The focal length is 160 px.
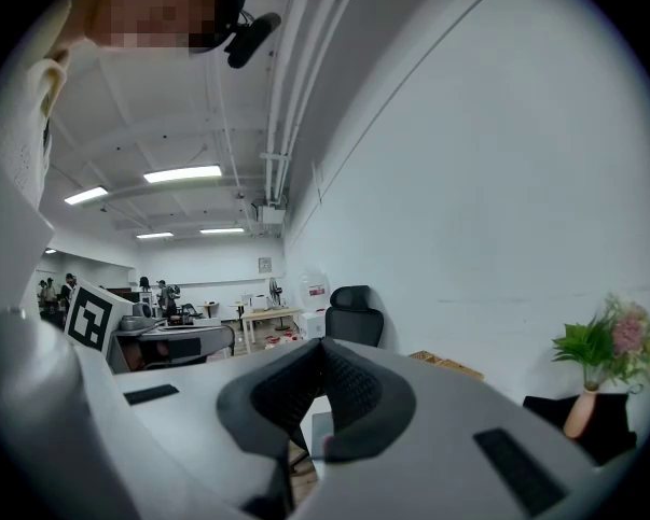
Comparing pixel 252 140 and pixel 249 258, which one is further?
pixel 249 258

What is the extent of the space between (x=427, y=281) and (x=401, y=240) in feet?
0.772

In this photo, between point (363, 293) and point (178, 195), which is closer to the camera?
point (363, 293)

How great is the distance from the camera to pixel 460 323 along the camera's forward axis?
0.467m

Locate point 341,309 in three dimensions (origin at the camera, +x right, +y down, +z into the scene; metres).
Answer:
(0.116, 0.355, 1.134)

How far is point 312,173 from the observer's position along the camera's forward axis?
2.041 metres

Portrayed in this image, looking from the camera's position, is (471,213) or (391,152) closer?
(471,213)

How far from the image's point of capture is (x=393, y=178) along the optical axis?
74.9 cm

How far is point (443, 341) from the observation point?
52.7 centimetres

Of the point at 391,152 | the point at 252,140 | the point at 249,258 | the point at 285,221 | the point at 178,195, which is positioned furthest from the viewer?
the point at 249,258

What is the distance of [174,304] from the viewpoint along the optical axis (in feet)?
12.070

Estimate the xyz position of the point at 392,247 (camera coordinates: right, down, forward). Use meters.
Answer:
(0.352, -0.067, 0.808)

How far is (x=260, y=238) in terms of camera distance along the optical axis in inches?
191.54

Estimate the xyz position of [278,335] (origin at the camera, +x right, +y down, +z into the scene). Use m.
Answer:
(-1.014, 1.658, 3.316)

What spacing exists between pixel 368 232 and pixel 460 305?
66.7 centimetres

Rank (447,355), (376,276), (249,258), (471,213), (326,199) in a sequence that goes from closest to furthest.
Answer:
(471,213)
(447,355)
(376,276)
(326,199)
(249,258)

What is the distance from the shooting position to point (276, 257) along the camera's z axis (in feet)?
16.205

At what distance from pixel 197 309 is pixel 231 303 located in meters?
1.121

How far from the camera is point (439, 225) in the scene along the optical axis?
552 millimetres

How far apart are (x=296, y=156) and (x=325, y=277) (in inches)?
91.04

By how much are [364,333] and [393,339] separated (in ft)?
0.570

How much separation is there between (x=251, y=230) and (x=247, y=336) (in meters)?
3.118

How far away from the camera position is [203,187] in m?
2.594
